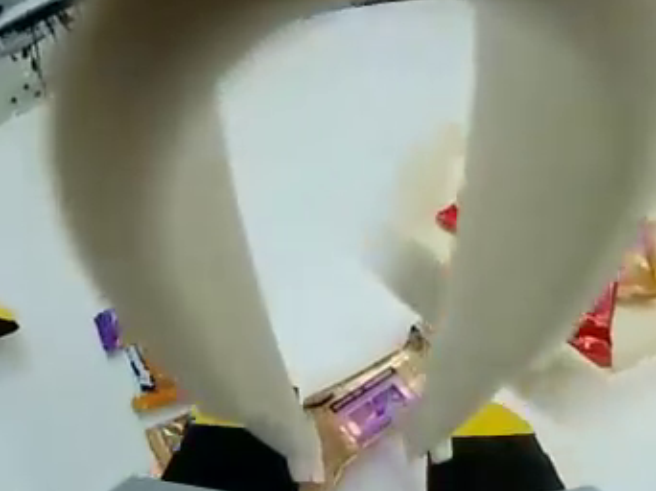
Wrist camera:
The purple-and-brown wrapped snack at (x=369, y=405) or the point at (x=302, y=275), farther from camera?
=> The point at (x=302, y=275) is further.
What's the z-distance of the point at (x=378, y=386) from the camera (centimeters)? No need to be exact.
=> Estimated at 15 cm.
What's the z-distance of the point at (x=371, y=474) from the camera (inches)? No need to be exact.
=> It's about 5 in away.
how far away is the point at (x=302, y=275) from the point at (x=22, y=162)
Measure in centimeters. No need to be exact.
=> My estimate is 32 cm.
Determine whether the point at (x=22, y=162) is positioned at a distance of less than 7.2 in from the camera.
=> no
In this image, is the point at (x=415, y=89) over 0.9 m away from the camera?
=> no
